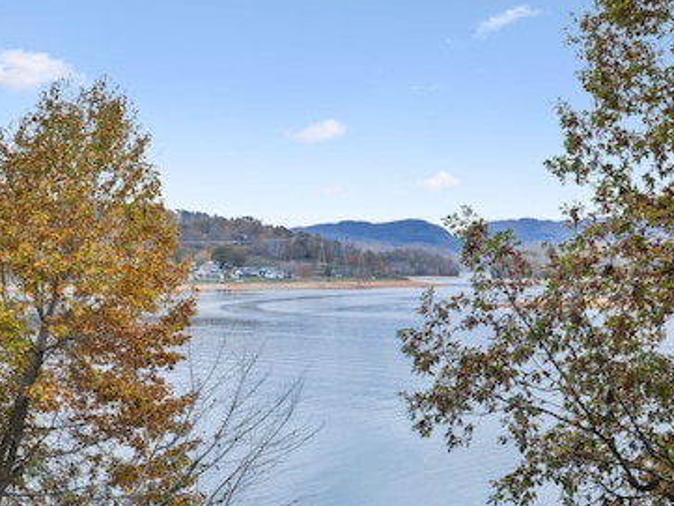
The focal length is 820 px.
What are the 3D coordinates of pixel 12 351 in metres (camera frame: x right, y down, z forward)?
(-6.28, 1.93, 17.04)

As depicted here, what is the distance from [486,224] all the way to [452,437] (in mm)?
2199

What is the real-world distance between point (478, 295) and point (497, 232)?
683mm

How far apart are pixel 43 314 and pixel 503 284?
1143 centimetres

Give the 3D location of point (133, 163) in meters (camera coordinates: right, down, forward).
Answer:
(-4.24, -1.90, 18.01)

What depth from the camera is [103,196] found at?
1786cm

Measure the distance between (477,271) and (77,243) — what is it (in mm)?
10744

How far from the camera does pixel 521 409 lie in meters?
7.97

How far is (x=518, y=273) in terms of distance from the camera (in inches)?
327

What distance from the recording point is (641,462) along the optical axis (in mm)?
7703

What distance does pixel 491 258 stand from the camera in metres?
8.26

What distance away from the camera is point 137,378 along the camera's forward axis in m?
16.8

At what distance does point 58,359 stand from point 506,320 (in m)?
13.1

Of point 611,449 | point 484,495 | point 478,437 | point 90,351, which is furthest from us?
point 478,437

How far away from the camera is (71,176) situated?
17625mm

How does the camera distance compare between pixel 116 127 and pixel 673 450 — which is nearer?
pixel 673 450

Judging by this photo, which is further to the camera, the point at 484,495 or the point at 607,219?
the point at 484,495

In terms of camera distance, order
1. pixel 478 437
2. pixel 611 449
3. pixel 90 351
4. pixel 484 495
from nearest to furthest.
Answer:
pixel 611 449
pixel 90 351
pixel 484 495
pixel 478 437

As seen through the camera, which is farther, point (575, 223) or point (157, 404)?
point (157, 404)

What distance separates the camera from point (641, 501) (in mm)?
7328

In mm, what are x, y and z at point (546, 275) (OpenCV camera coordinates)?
(2065, 223, 7942)

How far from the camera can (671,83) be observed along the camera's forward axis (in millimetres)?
7568

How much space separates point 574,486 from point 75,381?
11.6 metres
